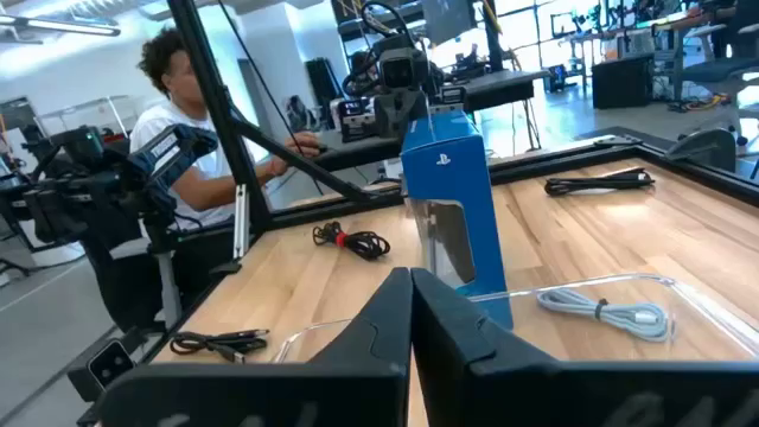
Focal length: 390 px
From the lens, the blue box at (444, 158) is about 30 centimetres away.
The side-to-side move that centers the gripper on the blue box is 4 centimetres to the right.
